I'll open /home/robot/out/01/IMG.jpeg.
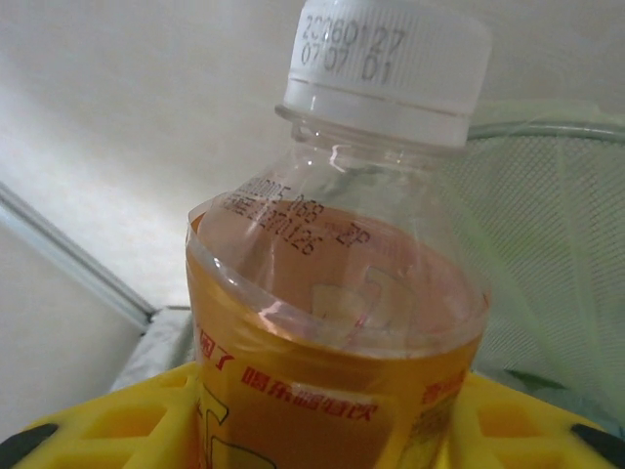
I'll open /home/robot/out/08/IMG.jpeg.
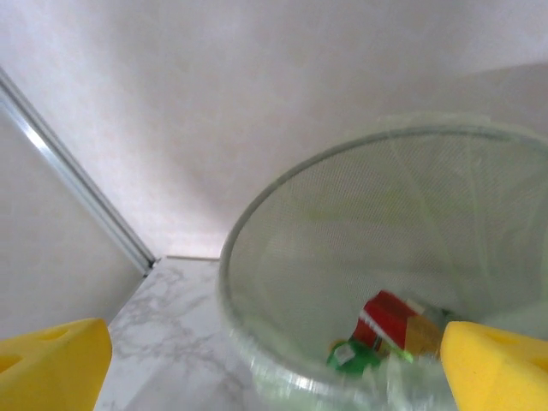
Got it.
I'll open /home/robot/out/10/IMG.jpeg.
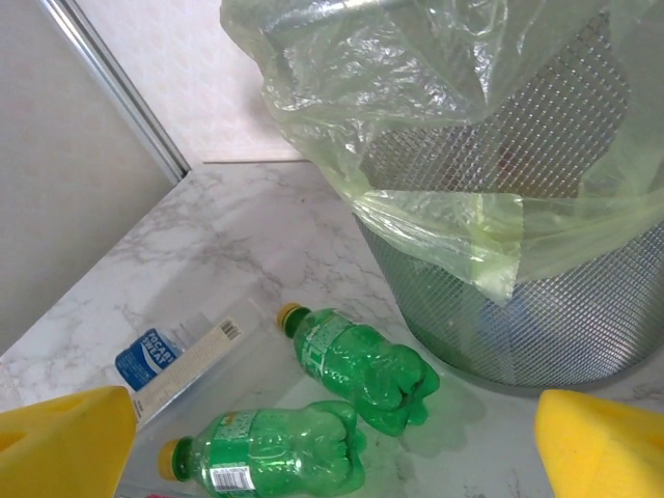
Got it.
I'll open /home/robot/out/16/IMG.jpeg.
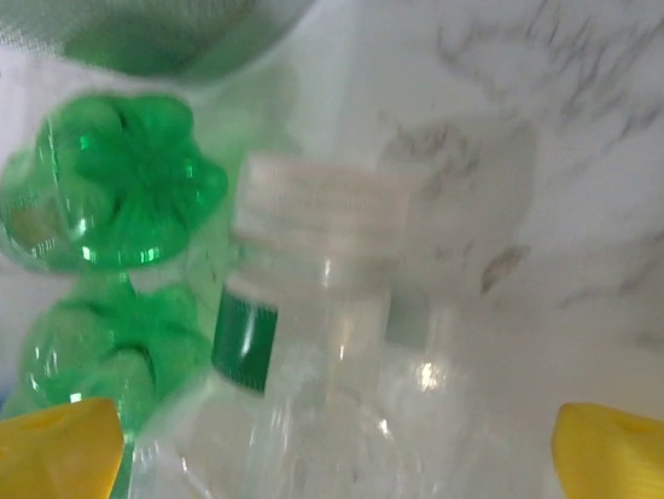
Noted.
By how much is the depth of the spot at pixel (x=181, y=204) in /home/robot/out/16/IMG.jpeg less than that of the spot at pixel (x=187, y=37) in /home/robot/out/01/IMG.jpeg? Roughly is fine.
14 centimetres.
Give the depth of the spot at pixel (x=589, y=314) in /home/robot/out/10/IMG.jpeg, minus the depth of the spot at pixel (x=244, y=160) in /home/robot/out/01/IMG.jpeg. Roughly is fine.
-18 centimetres.
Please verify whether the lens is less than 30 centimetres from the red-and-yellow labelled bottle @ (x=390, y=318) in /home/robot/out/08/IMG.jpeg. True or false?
False.
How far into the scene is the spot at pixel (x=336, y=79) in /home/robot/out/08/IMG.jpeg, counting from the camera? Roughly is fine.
39 centimetres.
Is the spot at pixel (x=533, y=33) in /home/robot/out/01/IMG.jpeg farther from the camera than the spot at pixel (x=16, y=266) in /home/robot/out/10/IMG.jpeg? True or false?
False.
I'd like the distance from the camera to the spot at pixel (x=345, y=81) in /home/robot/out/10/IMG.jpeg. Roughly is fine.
13 centimetres.
